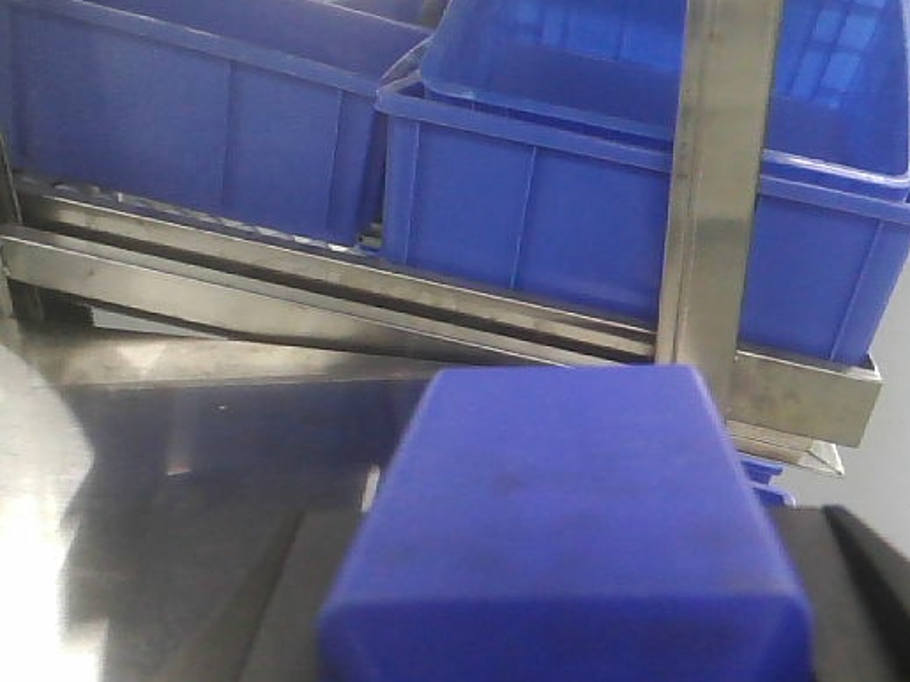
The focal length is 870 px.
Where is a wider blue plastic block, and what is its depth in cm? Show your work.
Position in the image: (566, 601)
Endpoints: (340, 575), (794, 575)
Span in the image = 794 - 340 = 454 px
Actual span ≈ 3.9 cm
Depth = focal length · actual span / span in the image = 870 · 3.9 / 454 = 7.5 cm
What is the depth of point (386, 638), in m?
0.072
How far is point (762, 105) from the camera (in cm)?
60.7
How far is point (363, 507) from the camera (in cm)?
53.5
